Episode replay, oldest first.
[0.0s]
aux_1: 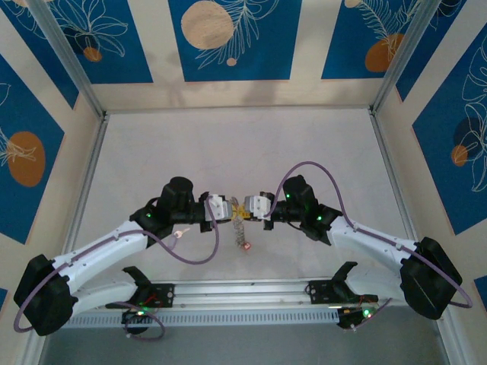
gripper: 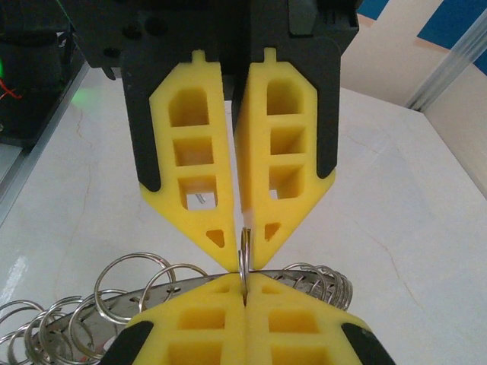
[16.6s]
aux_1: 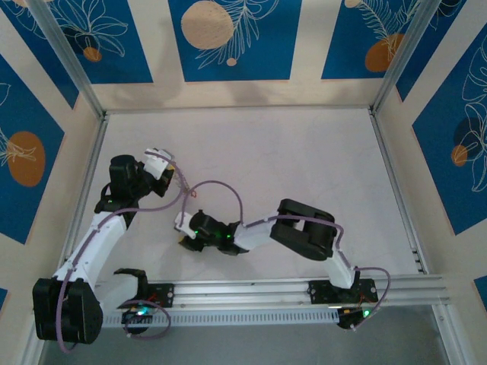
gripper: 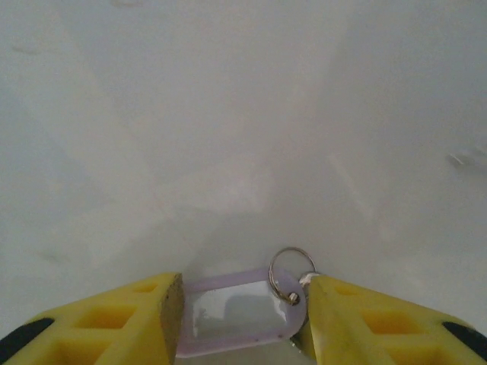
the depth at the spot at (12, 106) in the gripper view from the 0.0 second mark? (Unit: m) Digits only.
0.319
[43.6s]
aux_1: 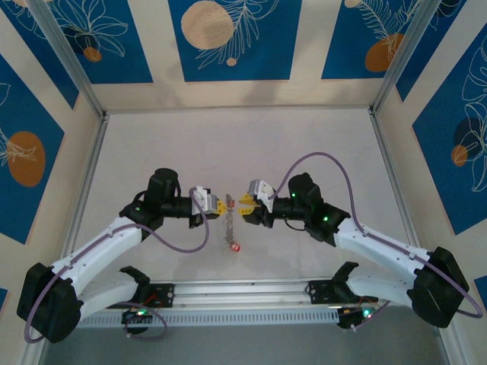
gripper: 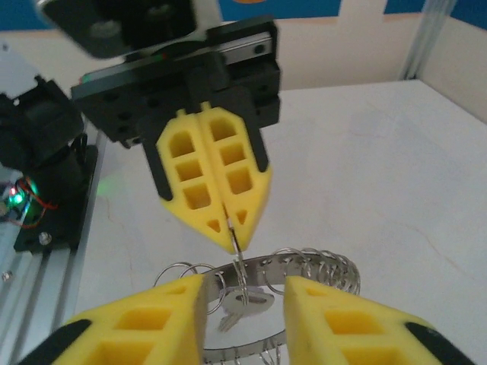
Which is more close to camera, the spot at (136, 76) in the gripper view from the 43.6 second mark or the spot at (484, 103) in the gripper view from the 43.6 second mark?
spot at (136, 76) in the gripper view from the 43.6 second mark
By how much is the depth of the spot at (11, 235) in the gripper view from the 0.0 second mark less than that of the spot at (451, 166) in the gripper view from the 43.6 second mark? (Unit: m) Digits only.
0.226
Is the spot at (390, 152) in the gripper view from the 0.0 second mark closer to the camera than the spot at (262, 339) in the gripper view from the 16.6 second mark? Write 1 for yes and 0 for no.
0
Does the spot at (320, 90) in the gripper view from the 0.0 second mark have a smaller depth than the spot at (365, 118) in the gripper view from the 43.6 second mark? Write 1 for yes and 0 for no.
1
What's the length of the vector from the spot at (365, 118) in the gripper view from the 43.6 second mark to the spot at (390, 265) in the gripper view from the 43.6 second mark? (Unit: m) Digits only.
0.330
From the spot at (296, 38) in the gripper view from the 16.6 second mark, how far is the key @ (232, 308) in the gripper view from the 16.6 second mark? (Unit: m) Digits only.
0.131
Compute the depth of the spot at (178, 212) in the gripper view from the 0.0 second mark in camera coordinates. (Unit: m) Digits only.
0.085
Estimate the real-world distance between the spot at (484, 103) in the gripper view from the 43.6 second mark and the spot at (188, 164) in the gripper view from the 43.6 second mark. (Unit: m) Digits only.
0.710
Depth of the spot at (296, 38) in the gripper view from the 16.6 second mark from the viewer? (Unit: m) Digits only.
0.152
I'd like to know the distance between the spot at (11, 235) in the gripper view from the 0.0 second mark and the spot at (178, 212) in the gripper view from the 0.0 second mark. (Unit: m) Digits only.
0.238
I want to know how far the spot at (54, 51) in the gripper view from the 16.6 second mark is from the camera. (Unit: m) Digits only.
0.145
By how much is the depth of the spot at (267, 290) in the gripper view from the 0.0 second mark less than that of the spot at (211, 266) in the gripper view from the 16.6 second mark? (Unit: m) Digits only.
0.022
